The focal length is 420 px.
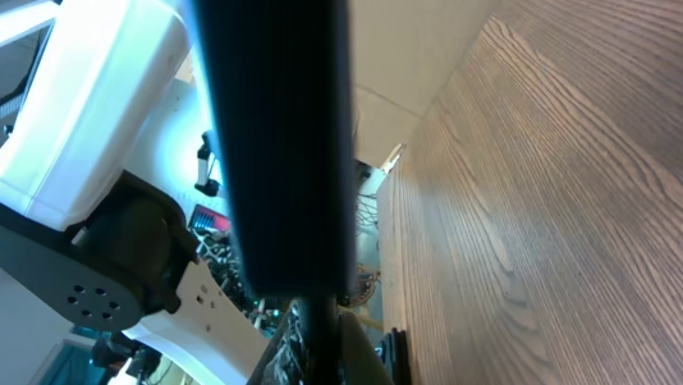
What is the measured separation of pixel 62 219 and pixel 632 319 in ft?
1.241

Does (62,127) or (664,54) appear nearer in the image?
(62,127)

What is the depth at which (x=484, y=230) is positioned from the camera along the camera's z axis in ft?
1.599

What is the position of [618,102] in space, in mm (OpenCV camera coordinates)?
(250, -81, 375)

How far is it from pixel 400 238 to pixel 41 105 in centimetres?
56.4

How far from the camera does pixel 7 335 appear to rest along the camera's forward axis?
3.964 metres

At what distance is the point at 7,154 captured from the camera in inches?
8.78

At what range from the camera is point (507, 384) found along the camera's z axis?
1.219 ft

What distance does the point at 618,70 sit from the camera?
1.277 feet

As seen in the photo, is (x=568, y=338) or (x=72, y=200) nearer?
(x=72, y=200)

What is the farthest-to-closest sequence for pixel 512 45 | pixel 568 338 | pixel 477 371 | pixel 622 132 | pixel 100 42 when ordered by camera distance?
pixel 512 45 → pixel 477 371 → pixel 622 132 → pixel 568 338 → pixel 100 42

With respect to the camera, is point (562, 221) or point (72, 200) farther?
point (562, 221)

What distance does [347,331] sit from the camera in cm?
7.9

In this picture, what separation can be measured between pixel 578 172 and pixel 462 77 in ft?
1.213

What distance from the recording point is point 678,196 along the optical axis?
295 millimetres

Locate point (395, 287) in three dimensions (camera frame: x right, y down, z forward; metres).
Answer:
(0.083, 0.144, 0.643)

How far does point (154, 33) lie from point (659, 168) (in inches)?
13.97

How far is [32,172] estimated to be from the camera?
0.225m

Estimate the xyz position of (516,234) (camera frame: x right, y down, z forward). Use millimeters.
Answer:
(181, 44, 436)

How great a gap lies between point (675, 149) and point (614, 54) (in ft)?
0.459

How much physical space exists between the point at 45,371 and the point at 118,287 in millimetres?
4923

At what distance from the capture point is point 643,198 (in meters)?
0.318

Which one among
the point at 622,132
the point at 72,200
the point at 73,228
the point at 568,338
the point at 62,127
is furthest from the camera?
the point at 622,132
